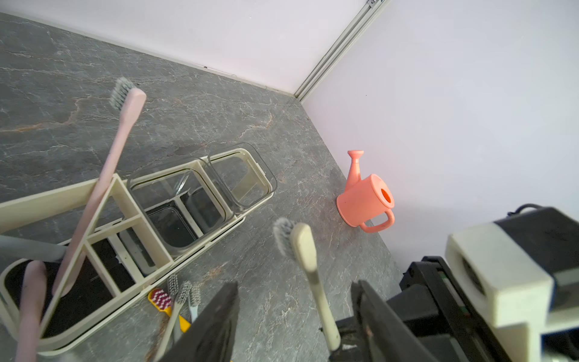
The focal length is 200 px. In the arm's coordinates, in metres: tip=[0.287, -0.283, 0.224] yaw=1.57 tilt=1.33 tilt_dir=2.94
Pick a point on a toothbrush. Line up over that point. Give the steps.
Toothbrush: at (127, 97)
Going straight down, the gripper lands at: (166, 351)
Gap right in the image ≈ -0.111 m
Gap up in the image ≈ 0.095 m
Image right, in the arm's axes = (cos(yaw), sin(yaw)) = (cos(1.57), sin(1.57)) = (0.001, 1.000)
Image up, in the arm's axes = (-sin(yaw), cos(yaw)) = (-1.000, 0.001)
Move = gap right × image right + gap up × image up = -0.111 × (0.001, 1.000) + 0.095 × (-1.000, 0.001) = (-0.095, -0.111) m
New position = tip + move = (0.287, -0.283) + (-0.095, -0.111) = (0.192, -0.394) m
Distance to move = √((-0.095)² + (-0.111)²) = 0.146 m
Lined up before moving (within 0.02 m)? 0.146 ≥ 0.02, so no
